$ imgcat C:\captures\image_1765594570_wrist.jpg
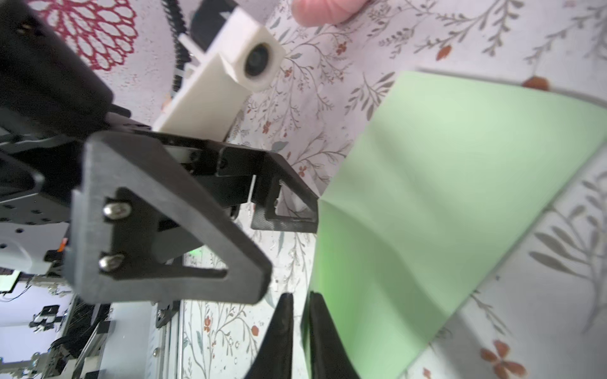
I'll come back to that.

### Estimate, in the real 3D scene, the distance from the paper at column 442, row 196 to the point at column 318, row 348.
About 9.7 centimetres

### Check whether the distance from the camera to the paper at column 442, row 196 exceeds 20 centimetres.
No

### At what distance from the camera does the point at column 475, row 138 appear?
About 11.3 centimetres

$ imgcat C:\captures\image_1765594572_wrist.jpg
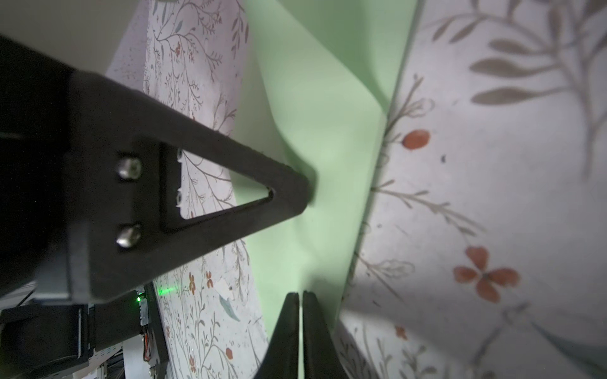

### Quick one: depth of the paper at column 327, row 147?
About 8.7 centimetres

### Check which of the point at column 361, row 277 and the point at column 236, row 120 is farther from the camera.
The point at column 236, row 120

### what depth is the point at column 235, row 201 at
About 14.7 centimetres

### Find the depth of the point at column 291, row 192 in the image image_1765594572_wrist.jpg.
About 8.9 centimetres

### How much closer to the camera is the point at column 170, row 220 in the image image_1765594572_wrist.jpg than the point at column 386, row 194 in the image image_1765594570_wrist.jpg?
4.7 centimetres

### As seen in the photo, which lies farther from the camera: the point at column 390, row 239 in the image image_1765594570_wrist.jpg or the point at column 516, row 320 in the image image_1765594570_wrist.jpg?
The point at column 390, row 239 in the image image_1765594570_wrist.jpg

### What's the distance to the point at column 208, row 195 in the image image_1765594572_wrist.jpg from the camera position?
About 17.9 centimetres

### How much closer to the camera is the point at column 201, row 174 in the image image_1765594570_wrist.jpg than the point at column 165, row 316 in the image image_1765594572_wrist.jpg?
14.5 centimetres

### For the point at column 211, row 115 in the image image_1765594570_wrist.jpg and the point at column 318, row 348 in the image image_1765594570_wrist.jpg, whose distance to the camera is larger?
The point at column 211, row 115 in the image image_1765594570_wrist.jpg

